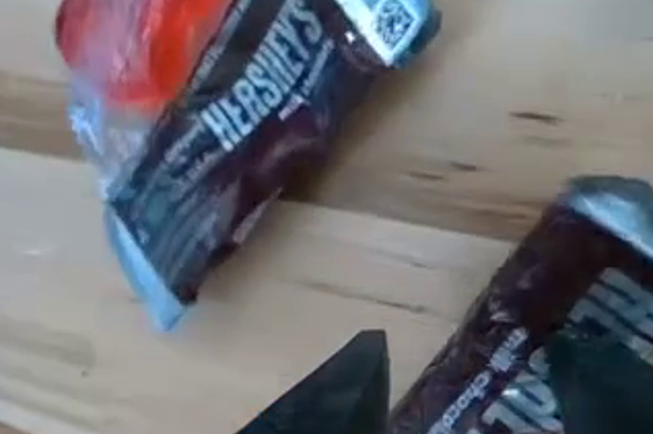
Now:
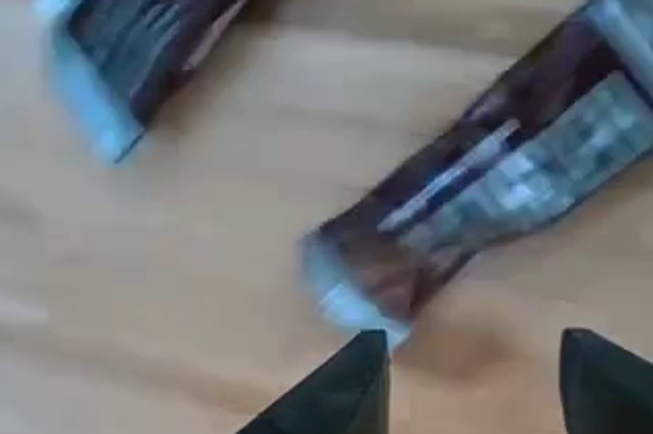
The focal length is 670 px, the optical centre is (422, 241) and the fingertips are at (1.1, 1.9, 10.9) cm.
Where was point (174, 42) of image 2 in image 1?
[212, 226]
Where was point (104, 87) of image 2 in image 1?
[149, 263]
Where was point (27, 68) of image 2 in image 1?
[93, 230]
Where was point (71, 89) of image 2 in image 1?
[126, 257]
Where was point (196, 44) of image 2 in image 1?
[237, 224]
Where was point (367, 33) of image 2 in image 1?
[409, 220]
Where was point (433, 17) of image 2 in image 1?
[473, 205]
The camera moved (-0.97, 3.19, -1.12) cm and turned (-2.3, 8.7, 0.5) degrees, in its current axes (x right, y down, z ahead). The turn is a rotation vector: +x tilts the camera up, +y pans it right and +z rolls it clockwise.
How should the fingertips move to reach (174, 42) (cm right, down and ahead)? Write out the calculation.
Same point in image 1: (212, 226)
Lens distortion: small
Corrected for the turn = (212, 226) rotated by (2.3, -8.7, -0.5) degrees = (93, 200)
Parallax in y = 200 − 42 = 158 px
Pixels from centre = 200 − 241 = -41 px
Depth = (focal length × move down − pixels from centre × move ahead) / parallax = (670 × 3.19 − (-41) × (-1.12)) / 158 = (2137.3 − 45.92) / 158 = 2091.38 / 158 = 13.2 cm
Right of the camera = (x − centre x) × depth / focal length = (174 − 422) × 13.2 / 670 = -4.9 cm
Down from the camera = (y − centre y) × depth / focal length = (42 − 241) × 13.2 / 670 = -3.9 cm
From the fingertips = (right, down, depth) − fingertips = (-4.9, -3.9, 13.2) − (1.1, 1.9, 10.9) = (-6.0, -5.8, 2.3) cm
Is that point where the fingertips would close? no
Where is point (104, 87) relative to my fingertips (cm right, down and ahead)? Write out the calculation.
Same point in image 1: (149, 263)
Lens distortion: small
Corrected for the turn = (149, 263) rotated by (2.3, -8.7, -0.5) degrees = (22, 240)
Parallax in y = 240 − 87 = 153 px
Pixels from centre = 240 − 241 = -1 px
Depth = (focal length × move down − pixels from centre × move ahead) / parallax = (670 × 3.19 − (-1) × (-1.12)) / 153 = (2137.3 − 1.12) / 153 = 2136.18 / 153 = 14.0 cm
Right of the camera = (x − centre x) × depth / focal length = (104 − 422) × 14.0 / 670 = -6.6 cm
Down from the camera = (y − centre y) × depth / focal length = (87 − 241) × 14.0 / 670 = -3.2 cm
From the fingertips = (right, down, depth) − fingertips = (-6.6, -3.2, 14.0) − (1.1, 1.9, 10.9) = (-7.7, -5.1, 3.1) cm
Is that point where the fingertips would close? no
